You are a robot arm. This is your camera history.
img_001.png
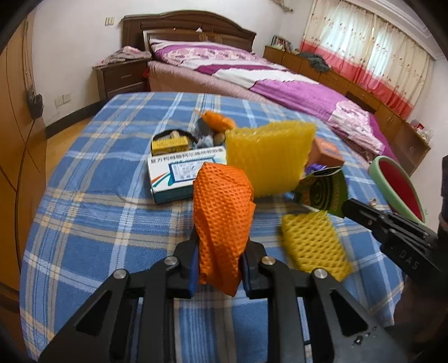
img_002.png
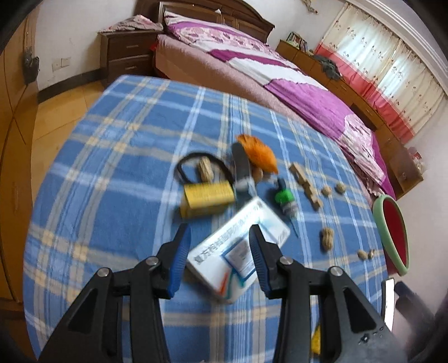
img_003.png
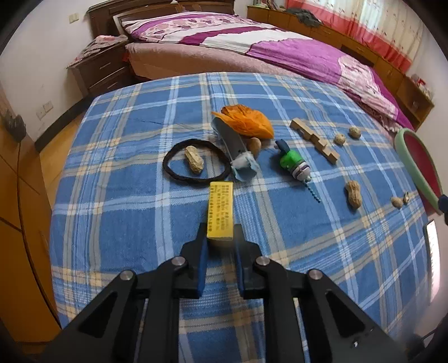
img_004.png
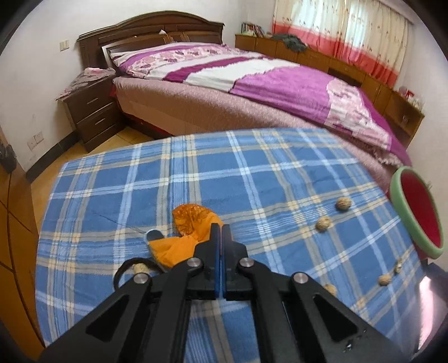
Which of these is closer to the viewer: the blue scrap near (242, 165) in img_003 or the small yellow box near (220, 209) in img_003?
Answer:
the small yellow box
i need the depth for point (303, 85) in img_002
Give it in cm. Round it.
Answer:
approximately 102 cm
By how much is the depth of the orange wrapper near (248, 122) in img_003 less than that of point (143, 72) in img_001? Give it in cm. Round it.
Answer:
99 cm
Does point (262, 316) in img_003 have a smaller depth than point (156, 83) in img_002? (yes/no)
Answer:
yes
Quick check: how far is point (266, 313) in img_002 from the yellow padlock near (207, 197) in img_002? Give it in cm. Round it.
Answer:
approximately 12 cm
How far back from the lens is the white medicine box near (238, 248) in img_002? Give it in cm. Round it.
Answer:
approximately 12 cm
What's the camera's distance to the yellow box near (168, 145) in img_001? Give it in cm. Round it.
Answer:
approximately 17 cm
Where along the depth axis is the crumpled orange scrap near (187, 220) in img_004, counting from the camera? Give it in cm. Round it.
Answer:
approximately 15 cm
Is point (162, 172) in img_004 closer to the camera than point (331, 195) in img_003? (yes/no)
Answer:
no
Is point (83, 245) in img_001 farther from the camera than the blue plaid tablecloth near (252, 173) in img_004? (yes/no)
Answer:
no
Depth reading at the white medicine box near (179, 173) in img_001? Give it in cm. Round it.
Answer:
approximately 16 cm
